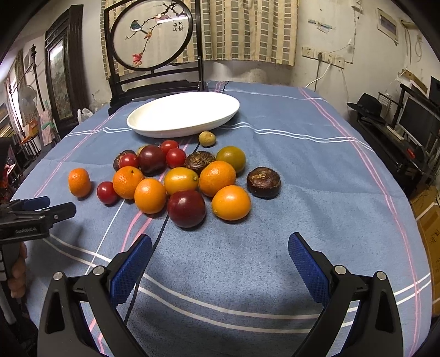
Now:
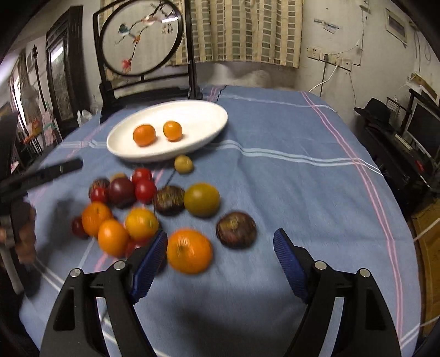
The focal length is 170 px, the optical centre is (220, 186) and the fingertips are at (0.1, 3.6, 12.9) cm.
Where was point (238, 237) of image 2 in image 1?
[267, 183]
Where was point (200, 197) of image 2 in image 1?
[231, 156]
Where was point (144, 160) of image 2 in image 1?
[168, 134]
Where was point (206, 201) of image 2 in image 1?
[236, 159]
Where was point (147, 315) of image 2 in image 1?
[193, 260]
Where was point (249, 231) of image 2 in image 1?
[276, 180]
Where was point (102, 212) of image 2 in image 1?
[137, 172]
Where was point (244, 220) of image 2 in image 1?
[270, 172]
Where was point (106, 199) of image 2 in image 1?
[136, 164]
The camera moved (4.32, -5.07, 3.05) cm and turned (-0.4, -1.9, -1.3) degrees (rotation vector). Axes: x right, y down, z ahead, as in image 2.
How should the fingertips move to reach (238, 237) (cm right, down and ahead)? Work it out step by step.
In image 1: (267, 183)
Lens distortion: small
Without the rotation = (267, 183) rotated by (0.4, 1.9, 1.3) degrees = (273, 183)
Shift in y = 183 - 237 = -54 px
Pixels from centre = 183 - 186 = -3 px
Depth = (focal length · move down - pixels from centre · move ahead) / shift = (170 · (-5.07) - (-3) · 3.05) / (-54) = (-861.9 - (-9.15)) / (-54) = -852.75 / (-54) = 15.8 cm
Right of the camera = (x - centre x) · depth / focal length = (238 - 220) · 15.8 / 170 = 1.7 cm
Down from the camera = (y - centre y) · depth / focal length = (237 - 186) · 15.8 / 170 = 4.7 cm
From the fingertips = (right, down, depth) - fingertips = (1.7, 4.7, 15.8) - (0.1, 3.6, 12.9) = (1.6, 1.1, 2.9) cm
Between the fingers? no
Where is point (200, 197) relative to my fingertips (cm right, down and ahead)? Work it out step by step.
In image 1: (231, 156)
Lens distortion: small
Without the rotation = (231, 156) rotated by (0.4, 1.9, 1.3) degrees = (237, 155)
Shift in y = 155 - 197 = -42 px
Pixels from centre = 155 - 186 = -31 px
Depth = (focal length · move down - pixels from centre · move ahead) / shift = (170 · (-5.07) - (-31) · 3.05) / (-42) = (-861.9 - (-94.55)) / (-42) = -767.35 / (-42) = 18.3 cm
Right of the camera = (x - centre x) · depth / focal length = (200 - 220) · 18.3 / 170 = -2.2 cm
Down from the camera = (y - centre y) · depth / focal length = (197 - 186) · 18.3 / 170 = 1.2 cm
From the fingertips = (right, down, depth) - fingertips = (-2.2, 1.2, 18.3) - (0.1, 3.6, 12.9) = (-2.3, -2.4, 5.4) cm
Between the fingers? no
